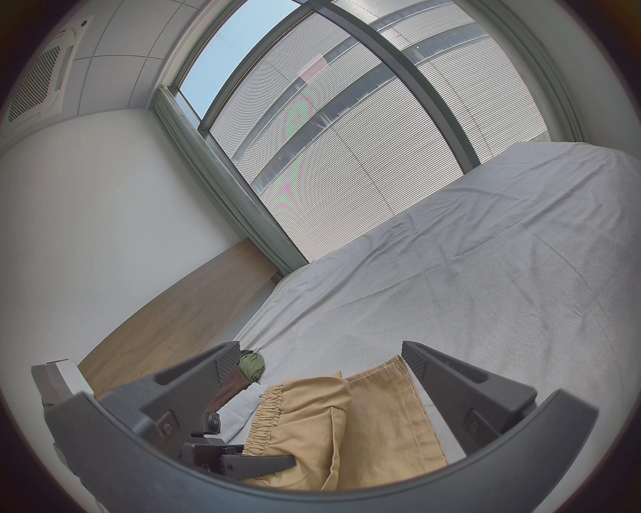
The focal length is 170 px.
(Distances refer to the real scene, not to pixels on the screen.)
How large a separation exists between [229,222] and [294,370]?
1.370 m

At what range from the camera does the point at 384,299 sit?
0.421 metres

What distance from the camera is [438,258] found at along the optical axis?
1.307 feet

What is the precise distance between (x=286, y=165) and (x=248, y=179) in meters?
0.402

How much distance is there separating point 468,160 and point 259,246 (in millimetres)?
1587

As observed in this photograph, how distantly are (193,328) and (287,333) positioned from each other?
63.5cm

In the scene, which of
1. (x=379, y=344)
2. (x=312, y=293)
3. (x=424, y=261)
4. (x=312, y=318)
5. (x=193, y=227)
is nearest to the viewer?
(x=379, y=344)

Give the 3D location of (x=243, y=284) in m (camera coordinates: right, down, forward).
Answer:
(-0.552, 0.202, 1.181)

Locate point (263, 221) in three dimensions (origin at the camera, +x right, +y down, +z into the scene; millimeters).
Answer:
(-437, -274, 1292)

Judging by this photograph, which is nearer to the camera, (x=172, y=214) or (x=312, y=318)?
(x=312, y=318)

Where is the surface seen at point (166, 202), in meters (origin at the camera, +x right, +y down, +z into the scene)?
(-1.170, -0.414, 1.015)

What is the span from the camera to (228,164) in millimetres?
1299

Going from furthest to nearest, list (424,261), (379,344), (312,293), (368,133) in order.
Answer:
(368,133), (312,293), (424,261), (379,344)

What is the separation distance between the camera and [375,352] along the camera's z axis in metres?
0.303

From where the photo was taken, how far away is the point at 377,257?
652 mm

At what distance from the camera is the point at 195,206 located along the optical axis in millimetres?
1216

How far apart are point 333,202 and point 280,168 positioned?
486 mm

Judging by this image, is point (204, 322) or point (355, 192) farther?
point (355, 192)

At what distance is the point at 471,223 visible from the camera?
1.302ft

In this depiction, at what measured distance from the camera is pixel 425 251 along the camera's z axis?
18.35 inches

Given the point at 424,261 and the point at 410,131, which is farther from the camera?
the point at 410,131

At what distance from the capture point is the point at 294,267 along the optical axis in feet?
4.639

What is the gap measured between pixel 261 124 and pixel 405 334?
1559 mm
